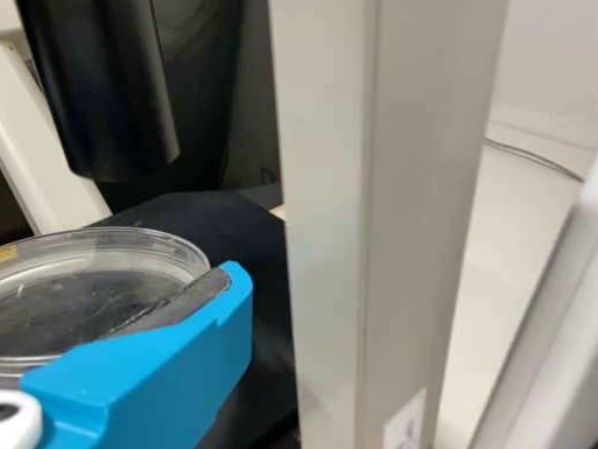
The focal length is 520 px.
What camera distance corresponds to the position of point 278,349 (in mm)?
220

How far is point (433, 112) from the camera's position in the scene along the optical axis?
9.8cm

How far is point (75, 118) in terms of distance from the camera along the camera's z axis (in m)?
0.171

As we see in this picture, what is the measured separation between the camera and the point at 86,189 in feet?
1.026

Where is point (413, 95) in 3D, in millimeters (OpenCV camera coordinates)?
(20, -23, 92)

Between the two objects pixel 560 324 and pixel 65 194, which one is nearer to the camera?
pixel 560 324

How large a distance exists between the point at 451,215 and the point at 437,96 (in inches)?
1.31

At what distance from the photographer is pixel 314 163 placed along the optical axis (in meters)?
0.098

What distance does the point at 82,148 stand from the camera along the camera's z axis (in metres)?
0.177

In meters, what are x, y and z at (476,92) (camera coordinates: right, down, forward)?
(0.036, -0.027, 0.106)

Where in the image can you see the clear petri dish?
(76, 287)

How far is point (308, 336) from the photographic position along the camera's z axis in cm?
12.2

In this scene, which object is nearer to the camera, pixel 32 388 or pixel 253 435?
pixel 32 388

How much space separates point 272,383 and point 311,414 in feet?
0.243

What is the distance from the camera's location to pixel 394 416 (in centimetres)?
13.9

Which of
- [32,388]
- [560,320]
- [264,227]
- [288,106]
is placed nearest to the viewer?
[32,388]

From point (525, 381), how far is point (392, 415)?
0.139 ft

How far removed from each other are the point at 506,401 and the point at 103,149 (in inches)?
5.91
